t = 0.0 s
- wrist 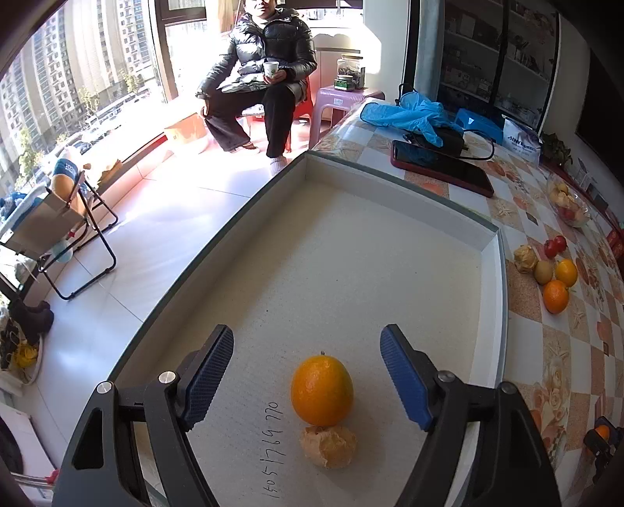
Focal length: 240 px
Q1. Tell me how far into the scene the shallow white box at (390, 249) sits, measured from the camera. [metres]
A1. 0.191 m

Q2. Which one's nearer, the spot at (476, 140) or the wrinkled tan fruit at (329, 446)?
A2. The wrinkled tan fruit at (329, 446)

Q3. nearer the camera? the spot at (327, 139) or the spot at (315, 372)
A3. The spot at (315, 372)

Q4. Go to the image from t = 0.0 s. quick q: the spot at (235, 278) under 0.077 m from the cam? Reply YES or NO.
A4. NO

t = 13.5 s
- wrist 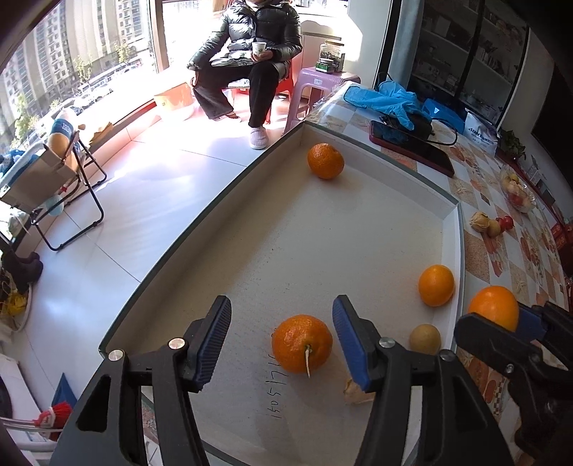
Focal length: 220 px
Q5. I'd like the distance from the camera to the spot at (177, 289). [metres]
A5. 0.147 m

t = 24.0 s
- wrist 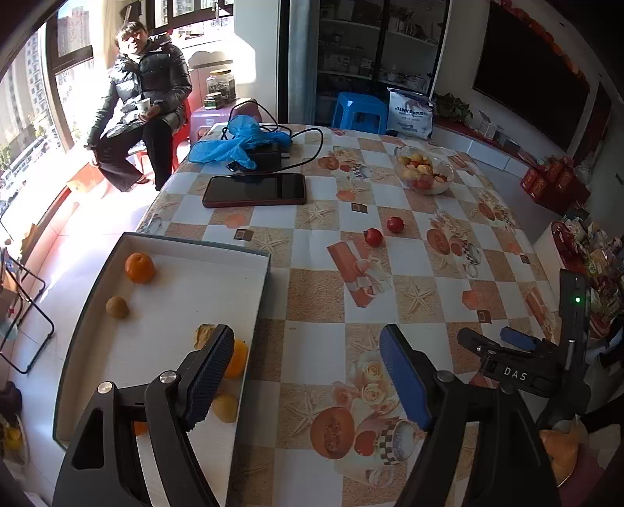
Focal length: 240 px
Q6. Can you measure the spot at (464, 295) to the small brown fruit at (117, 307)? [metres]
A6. 0.432 m

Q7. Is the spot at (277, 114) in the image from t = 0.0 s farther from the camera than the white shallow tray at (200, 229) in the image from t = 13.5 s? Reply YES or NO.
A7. YES

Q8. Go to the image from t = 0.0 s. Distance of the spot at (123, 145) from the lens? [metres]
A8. 1.190 m

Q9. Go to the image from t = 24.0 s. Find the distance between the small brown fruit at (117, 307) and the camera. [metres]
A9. 0.206 m

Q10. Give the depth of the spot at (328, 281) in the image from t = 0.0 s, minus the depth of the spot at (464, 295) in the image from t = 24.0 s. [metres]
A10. -0.100 m

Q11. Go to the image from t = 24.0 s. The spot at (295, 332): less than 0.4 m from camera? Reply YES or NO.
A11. YES

